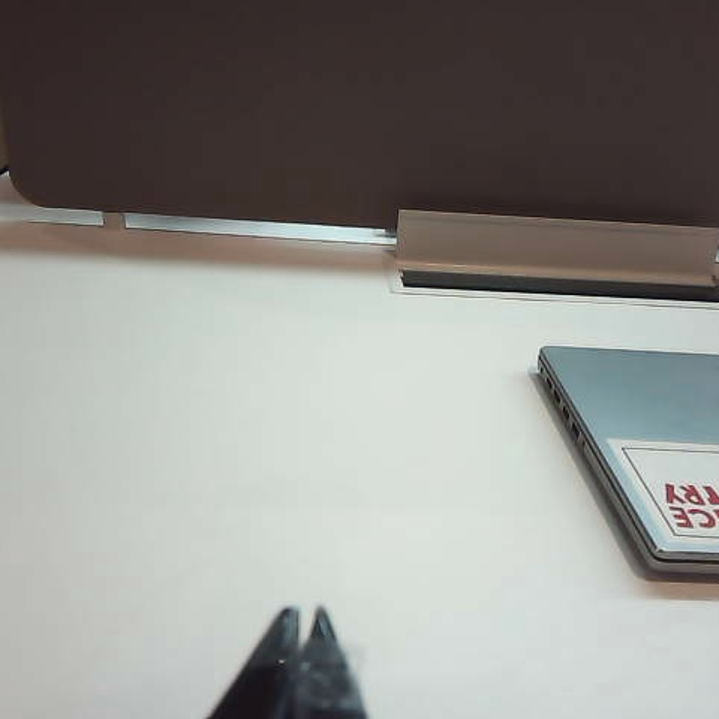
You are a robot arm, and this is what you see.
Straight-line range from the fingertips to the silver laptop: 383 mm.
